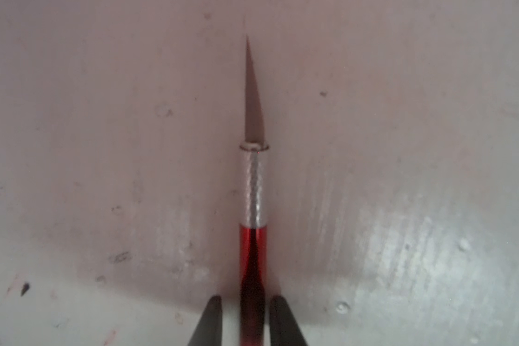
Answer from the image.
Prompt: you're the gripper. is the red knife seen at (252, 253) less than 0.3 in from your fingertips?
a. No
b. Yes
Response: a. No

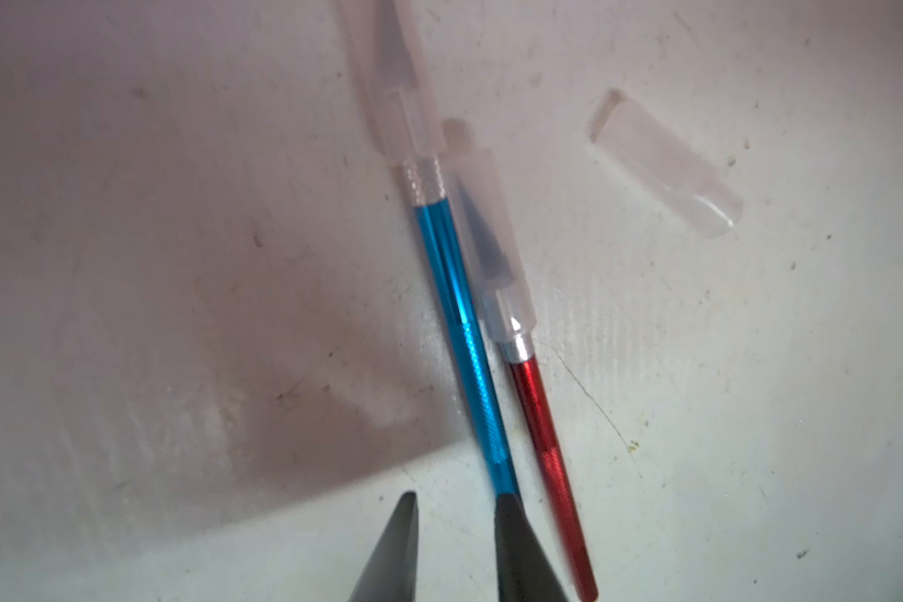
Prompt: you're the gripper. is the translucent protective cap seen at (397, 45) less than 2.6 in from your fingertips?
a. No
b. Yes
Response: a. No

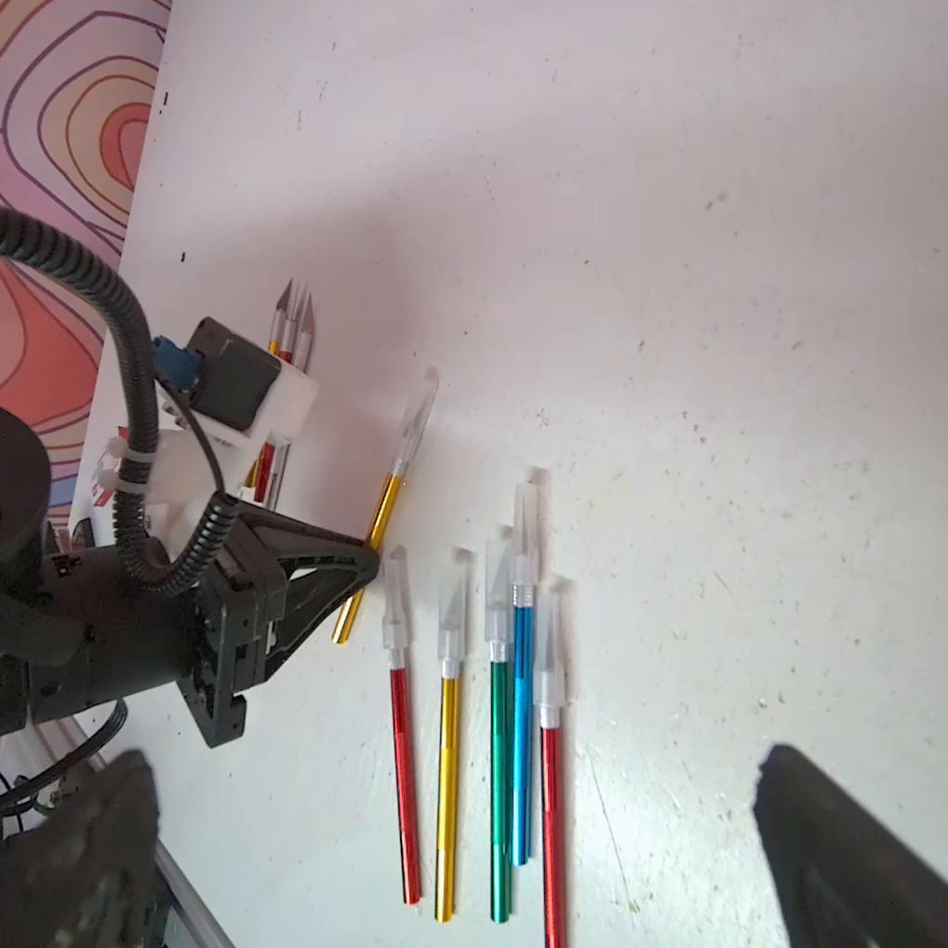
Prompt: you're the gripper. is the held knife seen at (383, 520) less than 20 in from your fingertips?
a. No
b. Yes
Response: b. Yes

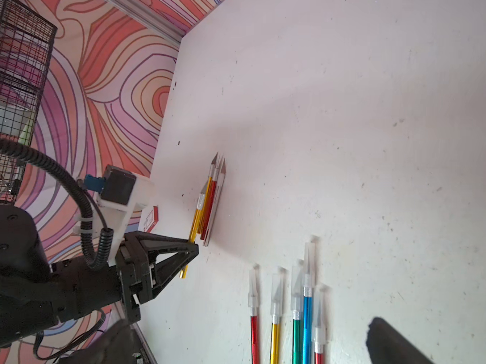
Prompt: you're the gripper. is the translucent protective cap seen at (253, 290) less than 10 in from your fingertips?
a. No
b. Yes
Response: b. Yes

